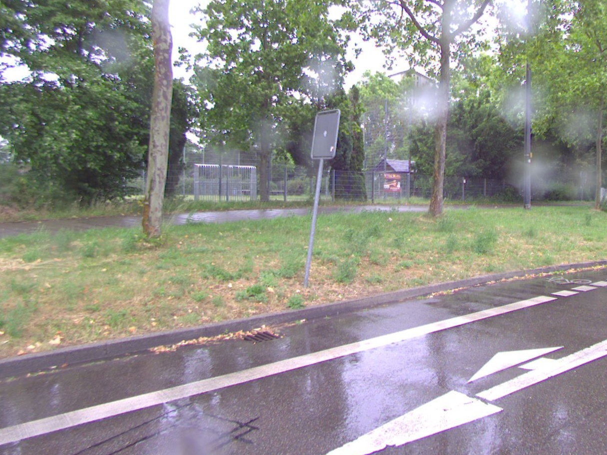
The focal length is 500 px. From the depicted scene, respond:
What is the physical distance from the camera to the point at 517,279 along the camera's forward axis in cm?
898

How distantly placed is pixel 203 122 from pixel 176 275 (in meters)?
15.9

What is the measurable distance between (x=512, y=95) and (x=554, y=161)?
14.3 meters

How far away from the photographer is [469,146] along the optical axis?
28135mm

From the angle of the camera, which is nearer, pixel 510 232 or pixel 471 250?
pixel 471 250

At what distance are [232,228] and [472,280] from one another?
5.21 metres

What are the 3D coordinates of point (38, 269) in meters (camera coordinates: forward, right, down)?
(6.99, -3.43, 0.52)

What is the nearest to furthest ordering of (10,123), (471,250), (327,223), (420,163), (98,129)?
(471,250) → (327,223) → (10,123) → (98,129) → (420,163)

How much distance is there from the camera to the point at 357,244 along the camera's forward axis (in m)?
9.36

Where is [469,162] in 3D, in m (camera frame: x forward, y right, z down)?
(27.92, 9.74, -3.67)

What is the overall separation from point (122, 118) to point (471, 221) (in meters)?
10.9

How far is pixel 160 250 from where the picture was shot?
8.38 metres

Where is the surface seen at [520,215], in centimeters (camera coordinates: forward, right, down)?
(1665, 763, -40)

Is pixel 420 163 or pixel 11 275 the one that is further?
pixel 420 163

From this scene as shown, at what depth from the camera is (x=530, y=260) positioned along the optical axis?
32.4 ft

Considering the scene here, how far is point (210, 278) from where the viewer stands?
7.03 meters

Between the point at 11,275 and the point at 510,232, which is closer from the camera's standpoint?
the point at 11,275

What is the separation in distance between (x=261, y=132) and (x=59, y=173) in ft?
23.5

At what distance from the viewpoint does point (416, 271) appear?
8489 millimetres

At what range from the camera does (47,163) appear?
1433cm

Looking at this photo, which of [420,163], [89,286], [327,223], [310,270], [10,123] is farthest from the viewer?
[420,163]

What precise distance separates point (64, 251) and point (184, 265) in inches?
73.7

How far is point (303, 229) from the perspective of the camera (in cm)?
1130
